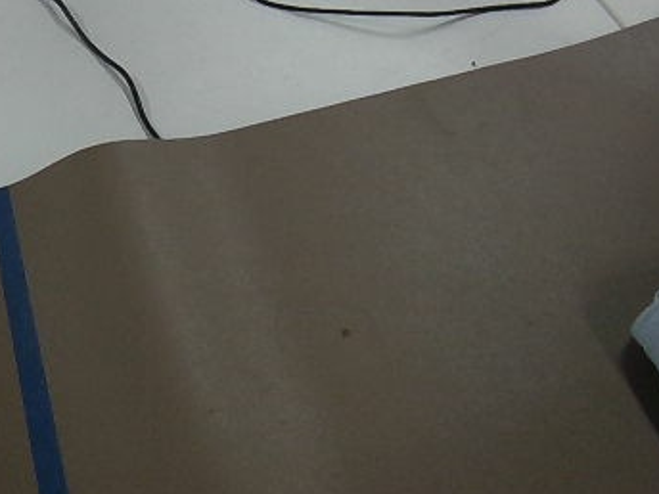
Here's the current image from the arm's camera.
Identify whichever of the spot at x=140, y=2 and the spot at x=648, y=44 lies farther from the camera.
=> the spot at x=140, y=2
depth check: the spot at x=531, y=6 beyond the spot at x=62, y=487?
=> yep
The spot at x=397, y=18 and the spot at x=225, y=171: which is further from the camera?
=> the spot at x=397, y=18
How far does the spot at x=470, y=466 lie from the point of view of this shot?
=> 0.320 metres
What's the spatial distance between the spot at x=62, y=487 and the spot at x=140, y=2?
=> 0.407 metres
Could you work out the distance between the spot at x=648, y=44 and the spot at x=397, y=18?
=> 0.208 metres
Distance of the spot at x=470, y=466 relative to the spot at x=225, y=171?
=> 0.162 metres
